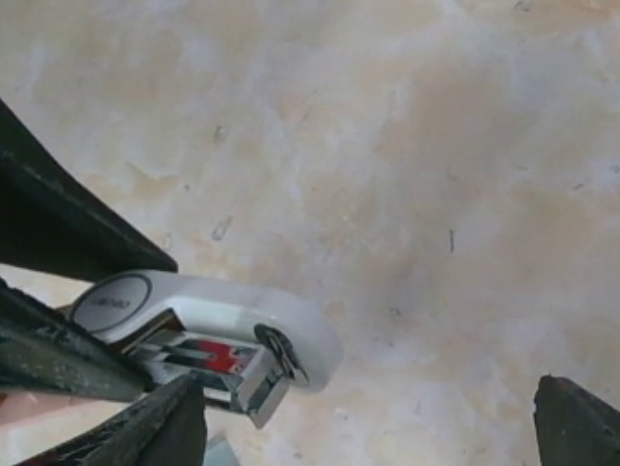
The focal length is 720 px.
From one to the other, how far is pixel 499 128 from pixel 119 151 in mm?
160

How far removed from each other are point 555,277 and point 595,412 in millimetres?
107

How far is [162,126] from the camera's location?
0.302 m

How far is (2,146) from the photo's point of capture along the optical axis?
14.9 cm

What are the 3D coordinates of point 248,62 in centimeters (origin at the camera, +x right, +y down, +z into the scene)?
(-2.3, -6.6, 28.9)

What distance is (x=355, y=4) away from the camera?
10.70 inches

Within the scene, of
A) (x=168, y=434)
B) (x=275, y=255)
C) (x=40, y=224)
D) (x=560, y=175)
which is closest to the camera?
(x=168, y=434)

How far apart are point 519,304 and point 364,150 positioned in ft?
0.259

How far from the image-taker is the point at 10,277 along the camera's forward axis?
1.069 feet

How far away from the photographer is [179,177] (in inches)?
11.51

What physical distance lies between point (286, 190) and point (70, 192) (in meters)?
0.115

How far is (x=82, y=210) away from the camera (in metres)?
0.164

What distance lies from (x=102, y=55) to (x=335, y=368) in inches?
8.78

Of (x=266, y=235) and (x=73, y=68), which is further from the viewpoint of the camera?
(x=73, y=68)

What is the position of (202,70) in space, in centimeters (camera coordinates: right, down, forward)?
(-4.2, -6.5, 29.9)

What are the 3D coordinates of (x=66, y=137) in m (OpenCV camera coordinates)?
(-0.104, -0.040, 0.326)

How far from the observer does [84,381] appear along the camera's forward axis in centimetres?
16.3

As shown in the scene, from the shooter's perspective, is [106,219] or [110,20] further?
[110,20]

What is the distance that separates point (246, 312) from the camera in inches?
6.08

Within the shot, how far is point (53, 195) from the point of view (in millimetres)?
159

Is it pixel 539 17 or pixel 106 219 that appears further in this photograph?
pixel 539 17

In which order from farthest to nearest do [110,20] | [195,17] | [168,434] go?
1. [110,20]
2. [195,17]
3. [168,434]

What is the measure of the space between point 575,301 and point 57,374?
0.478ft
